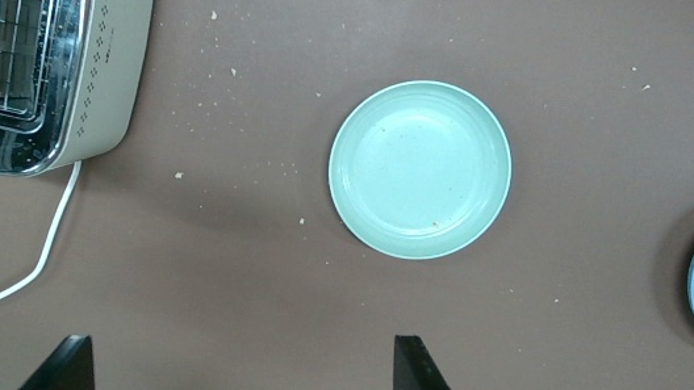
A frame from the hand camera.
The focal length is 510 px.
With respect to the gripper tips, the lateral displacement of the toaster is 20.5 cm left.
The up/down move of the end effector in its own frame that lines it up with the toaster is 14.9 cm up.
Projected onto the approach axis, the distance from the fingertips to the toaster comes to 25.8 cm.
